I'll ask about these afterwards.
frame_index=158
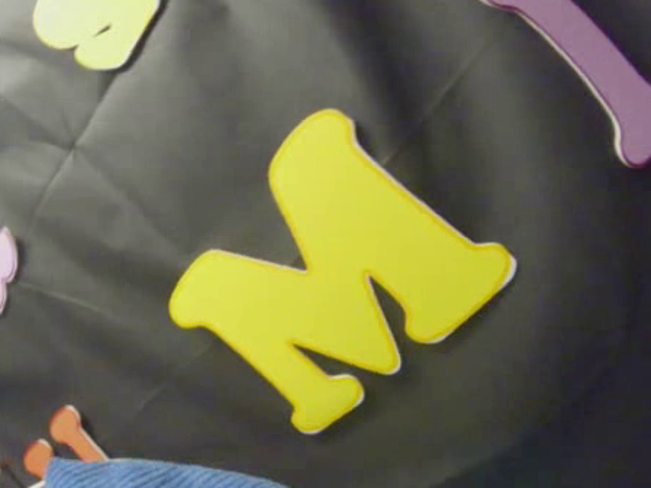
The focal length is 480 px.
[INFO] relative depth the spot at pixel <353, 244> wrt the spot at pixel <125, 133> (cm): -9
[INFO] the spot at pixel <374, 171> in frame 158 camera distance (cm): 51
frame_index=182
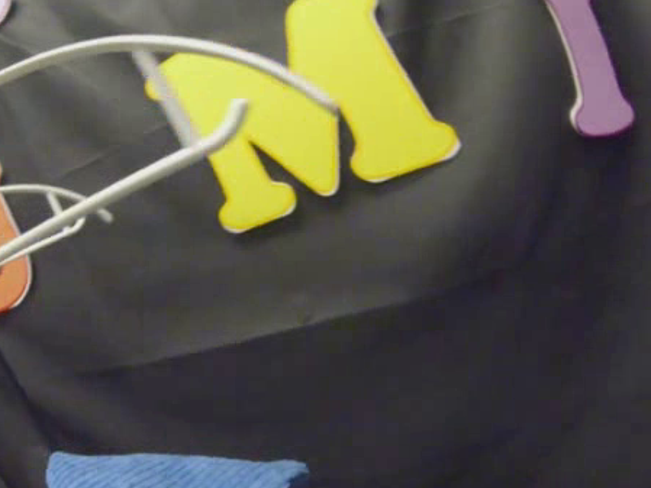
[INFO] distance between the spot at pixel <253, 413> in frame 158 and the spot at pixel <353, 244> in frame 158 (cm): 29
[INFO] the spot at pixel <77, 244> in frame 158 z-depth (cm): 66
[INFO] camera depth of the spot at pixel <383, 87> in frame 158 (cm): 50
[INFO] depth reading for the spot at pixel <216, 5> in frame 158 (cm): 55
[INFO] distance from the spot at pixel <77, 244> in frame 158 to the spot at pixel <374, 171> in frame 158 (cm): 48
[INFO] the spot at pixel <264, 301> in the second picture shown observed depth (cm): 67
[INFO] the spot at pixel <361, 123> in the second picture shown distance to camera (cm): 60
